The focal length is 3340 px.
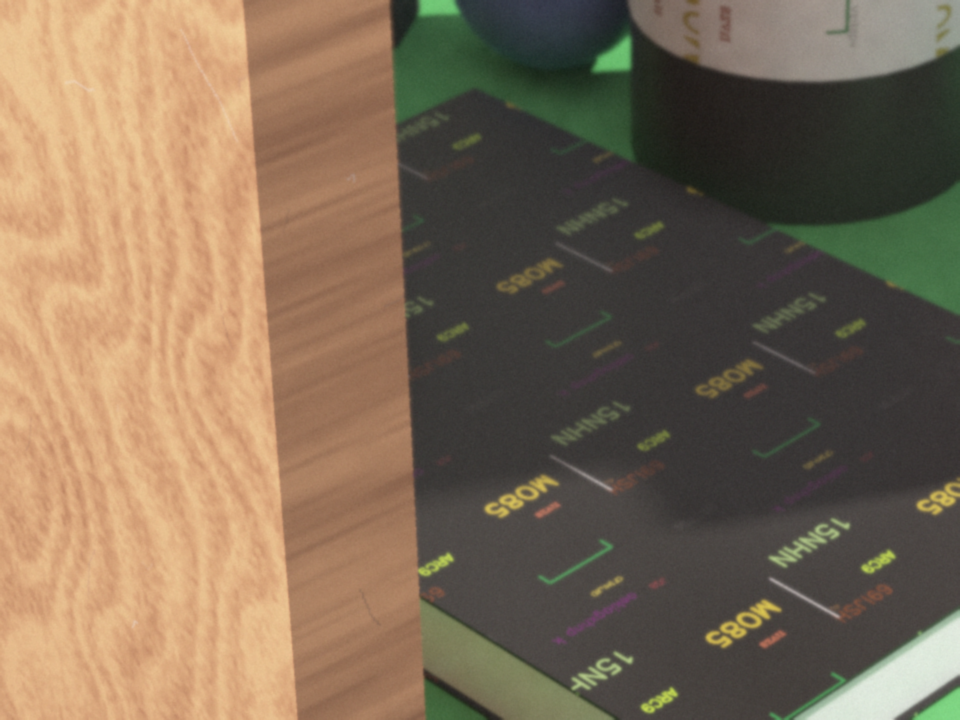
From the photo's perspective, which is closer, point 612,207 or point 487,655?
point 487,655

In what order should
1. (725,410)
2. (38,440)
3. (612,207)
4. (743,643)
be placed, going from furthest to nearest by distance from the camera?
(612,207) → (725,410) → (743,643) → (38,440)

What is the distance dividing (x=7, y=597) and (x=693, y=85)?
1.166 feet

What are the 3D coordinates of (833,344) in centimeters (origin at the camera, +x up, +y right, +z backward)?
(0.3, 7.7, -73.2)

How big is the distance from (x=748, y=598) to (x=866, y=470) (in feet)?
0.168

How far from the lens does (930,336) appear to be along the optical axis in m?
0.733

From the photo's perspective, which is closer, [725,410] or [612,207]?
[725,410]

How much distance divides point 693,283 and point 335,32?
379 millimetres

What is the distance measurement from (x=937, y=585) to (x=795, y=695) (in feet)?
0.149

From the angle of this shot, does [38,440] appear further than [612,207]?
No

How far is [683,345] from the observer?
733 millimetres

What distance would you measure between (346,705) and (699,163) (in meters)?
0.405

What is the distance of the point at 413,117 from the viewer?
827mm

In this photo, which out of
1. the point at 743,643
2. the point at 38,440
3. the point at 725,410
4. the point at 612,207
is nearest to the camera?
the point at 38,440

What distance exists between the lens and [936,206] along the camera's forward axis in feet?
2.701

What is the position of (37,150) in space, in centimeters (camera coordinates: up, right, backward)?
(2.7, -5.7, -42.8)

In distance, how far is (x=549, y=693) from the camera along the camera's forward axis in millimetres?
641

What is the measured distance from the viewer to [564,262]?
765 millimetres

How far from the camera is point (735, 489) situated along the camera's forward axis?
68.6cm

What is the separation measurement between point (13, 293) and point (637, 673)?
0.218m

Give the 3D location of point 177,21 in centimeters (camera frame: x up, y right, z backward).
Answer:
(3.9, -3.5, -38.6)

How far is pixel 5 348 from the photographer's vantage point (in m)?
0.459

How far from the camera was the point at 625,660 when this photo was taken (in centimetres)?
63.8
